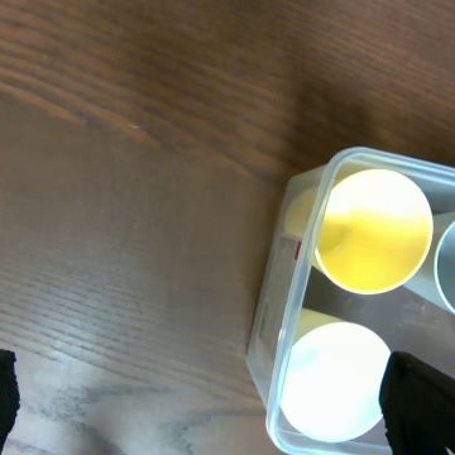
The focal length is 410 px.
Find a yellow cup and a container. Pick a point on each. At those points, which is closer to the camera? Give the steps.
Yellow cup: pixel (374, 239), depth ≈ 29.4 cm
Container: pixel (420, 330), depth ≈ 35.4 cm
Comparison: 29.4 < 35.4
Closer to the camera: yellow cup
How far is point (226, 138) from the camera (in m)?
0.321
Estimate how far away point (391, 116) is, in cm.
33.7
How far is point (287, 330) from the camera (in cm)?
23.5
